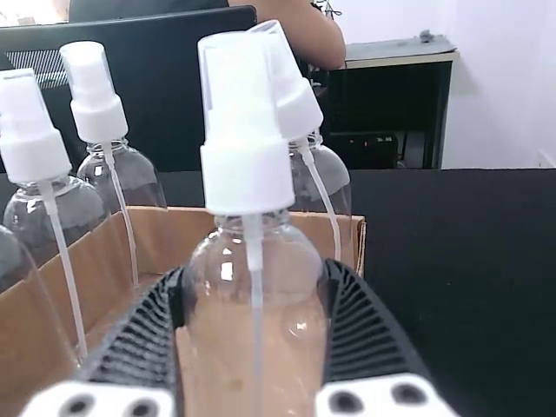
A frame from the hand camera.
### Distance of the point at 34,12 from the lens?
Its depth is about 2196 millimeters.

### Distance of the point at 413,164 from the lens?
Its depth is about 1718 millimeters.

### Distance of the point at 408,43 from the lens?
Its depth is about 1672 millimeters.

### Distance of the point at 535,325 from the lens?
Its depth is about 198 millimeters.

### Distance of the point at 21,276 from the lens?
Its depth is about 154 millimeters.

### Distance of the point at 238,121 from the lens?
Its depth is about 103 millimeters.

